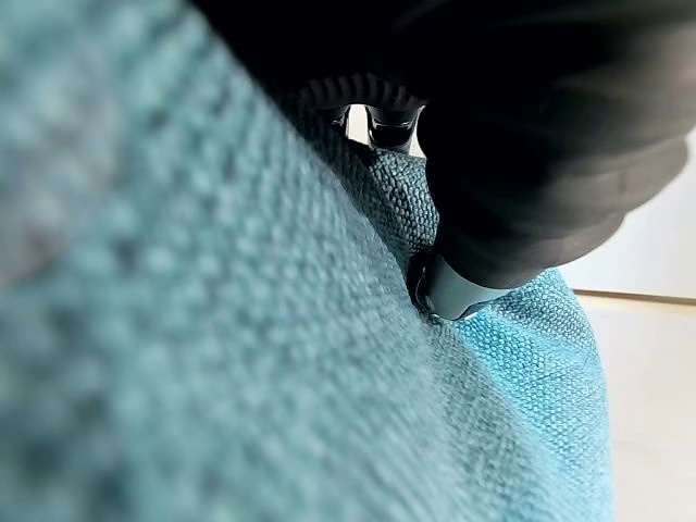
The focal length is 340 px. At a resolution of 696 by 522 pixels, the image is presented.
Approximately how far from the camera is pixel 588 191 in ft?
0.174

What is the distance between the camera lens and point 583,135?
0.150 ft

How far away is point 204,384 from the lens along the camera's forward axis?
0.040m

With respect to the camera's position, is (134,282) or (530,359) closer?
(134,282)

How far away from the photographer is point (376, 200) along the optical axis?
0.087 m

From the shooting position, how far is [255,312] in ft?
0.155

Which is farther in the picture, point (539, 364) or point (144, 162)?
point (539, 364)

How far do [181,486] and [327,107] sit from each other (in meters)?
0.081

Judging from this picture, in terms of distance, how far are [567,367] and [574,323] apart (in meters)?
0.021

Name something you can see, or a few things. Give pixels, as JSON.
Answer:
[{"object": "blue weave", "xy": [219, 327]}]

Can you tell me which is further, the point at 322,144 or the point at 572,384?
the point at 572,384

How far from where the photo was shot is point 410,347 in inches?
3.13

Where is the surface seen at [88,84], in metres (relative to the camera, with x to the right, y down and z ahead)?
(-0.028, -0.021, 0.036)

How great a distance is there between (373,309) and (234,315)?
0.033 metres

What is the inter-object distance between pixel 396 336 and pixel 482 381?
0.114ft

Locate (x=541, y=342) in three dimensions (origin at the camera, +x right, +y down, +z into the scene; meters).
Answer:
(0.064, 0.021, 0.117)

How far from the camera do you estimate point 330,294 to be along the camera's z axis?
0.060 meters

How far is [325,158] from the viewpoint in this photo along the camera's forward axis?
7.1 cm
